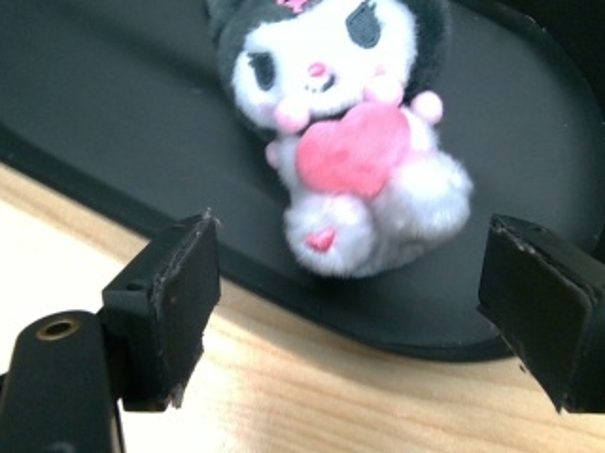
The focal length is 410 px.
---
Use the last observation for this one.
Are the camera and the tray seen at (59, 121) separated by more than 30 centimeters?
nope
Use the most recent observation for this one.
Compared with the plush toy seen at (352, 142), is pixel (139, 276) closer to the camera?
yep
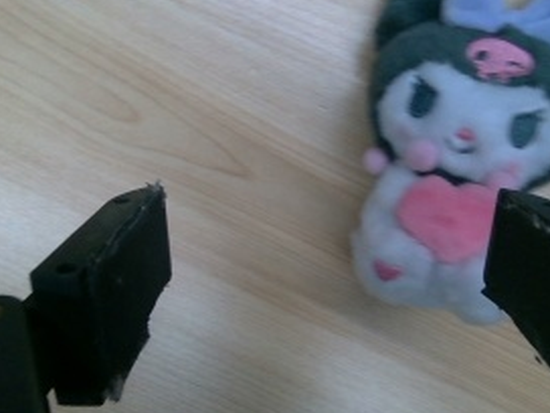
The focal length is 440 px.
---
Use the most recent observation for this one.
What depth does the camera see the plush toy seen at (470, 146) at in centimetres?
13.1
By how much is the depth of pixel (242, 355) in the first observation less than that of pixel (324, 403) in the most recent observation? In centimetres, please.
2.8
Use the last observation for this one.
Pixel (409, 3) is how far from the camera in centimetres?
15.4
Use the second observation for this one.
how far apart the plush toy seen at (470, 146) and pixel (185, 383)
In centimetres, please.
13.6
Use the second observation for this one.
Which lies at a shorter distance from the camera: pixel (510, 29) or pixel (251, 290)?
pixel (510, 29)
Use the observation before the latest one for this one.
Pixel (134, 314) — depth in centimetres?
6.7
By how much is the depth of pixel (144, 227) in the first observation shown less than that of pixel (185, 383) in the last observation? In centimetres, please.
2.4
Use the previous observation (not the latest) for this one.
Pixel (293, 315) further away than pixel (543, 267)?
yep
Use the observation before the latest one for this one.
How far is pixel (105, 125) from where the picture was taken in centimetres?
16.3
